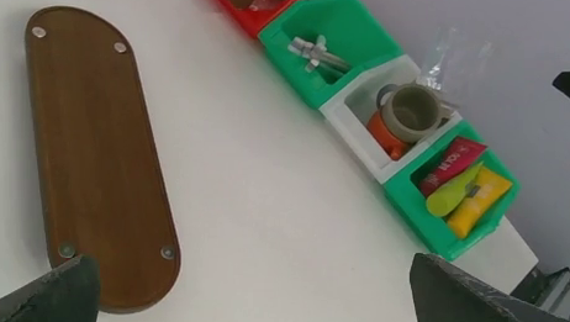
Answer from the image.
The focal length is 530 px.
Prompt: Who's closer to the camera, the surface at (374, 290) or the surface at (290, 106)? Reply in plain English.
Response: Looking at the surface at (374, 290) and the surface at (290, 106), the camera sits closer to the surface at (374, 290).

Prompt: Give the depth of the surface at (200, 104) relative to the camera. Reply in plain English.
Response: In camera coordinates, the surface at (200, 104) has a depth of 577 mm.

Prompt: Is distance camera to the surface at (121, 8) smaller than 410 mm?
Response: no

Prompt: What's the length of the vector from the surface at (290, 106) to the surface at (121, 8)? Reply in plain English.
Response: The distance of the surface at (290, 106) from the surface at (121, 8) is about 228 mm.

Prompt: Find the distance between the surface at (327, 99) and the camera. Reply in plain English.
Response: The distance from the camera to the surface at (327, 99) is 658 mm.

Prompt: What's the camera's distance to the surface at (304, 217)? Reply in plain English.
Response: The z-distance from the camera to the surface at (304, 217) is 567 mm.

